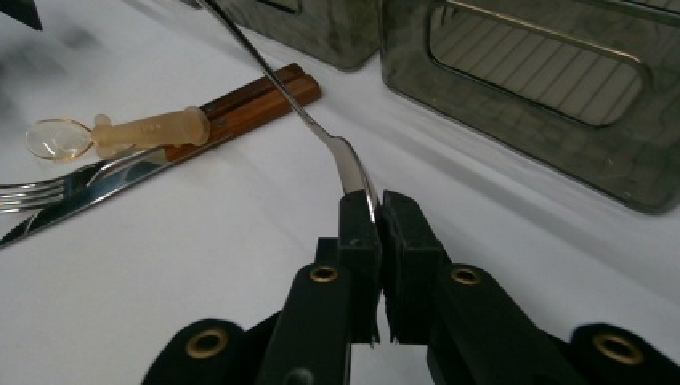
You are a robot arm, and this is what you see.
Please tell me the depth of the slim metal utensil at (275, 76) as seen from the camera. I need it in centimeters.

21.5 cm

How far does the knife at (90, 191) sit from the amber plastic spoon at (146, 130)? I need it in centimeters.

5.2 cm

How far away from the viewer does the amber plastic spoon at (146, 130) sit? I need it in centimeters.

19.1 cm

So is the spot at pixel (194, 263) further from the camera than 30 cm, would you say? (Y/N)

N

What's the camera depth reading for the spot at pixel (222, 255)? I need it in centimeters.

16.6 cm

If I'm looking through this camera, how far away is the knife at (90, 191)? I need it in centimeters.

20.1 cm

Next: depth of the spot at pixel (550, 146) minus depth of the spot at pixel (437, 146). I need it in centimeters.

-3.0 cm

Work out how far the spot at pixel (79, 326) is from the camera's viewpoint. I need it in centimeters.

16.0 cm

